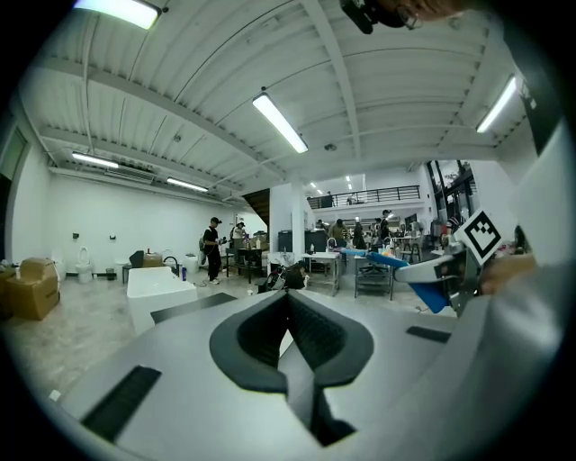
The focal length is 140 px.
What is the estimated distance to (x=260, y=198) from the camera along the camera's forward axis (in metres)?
4.574

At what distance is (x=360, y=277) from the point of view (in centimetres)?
253.7

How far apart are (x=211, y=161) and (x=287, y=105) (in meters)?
2.139

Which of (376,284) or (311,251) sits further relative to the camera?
(311,251)

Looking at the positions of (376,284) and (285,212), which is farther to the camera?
(285,212)

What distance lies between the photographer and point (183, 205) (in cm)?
388.8

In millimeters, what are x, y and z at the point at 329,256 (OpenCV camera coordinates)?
(874, 596, 2599)

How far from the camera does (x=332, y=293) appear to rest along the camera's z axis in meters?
2.387

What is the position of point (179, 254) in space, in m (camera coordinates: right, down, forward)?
(-3.480, 0.921, 3.735)

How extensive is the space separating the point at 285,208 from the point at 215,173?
226.3cm

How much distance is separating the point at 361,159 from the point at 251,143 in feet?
7.443

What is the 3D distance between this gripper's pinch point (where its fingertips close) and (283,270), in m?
2.075

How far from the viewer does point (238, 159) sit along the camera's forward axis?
9.074ft

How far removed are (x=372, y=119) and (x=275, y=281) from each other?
3000mm

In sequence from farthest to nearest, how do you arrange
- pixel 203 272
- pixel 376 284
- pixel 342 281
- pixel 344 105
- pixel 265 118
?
1. pixel 203 272
2. pixel 342 281
3. pixel 376 284
4. pixel 265 118
5. pixel 344 105

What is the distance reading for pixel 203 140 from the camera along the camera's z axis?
1.993 metres

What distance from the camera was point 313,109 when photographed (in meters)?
1.528

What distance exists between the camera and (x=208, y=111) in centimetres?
141.4

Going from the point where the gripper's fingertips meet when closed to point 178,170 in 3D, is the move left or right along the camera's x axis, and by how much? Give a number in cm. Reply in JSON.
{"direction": "left", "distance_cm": 253.3}

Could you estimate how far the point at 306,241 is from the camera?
3.306m

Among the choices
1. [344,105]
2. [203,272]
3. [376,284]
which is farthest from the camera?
[203,272]

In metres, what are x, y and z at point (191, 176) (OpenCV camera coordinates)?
(-2.365, -1.259, 2.881)

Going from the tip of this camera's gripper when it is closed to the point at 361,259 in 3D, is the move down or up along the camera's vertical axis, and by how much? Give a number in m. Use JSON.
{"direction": "down", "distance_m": 0.553}

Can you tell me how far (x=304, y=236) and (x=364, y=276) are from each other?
1.662 m

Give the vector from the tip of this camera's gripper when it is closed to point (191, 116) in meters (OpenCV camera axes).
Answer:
(-1.325, -1.583, 1.234)

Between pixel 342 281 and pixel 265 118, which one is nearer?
pixel 265 118

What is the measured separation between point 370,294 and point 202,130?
13.107 ft
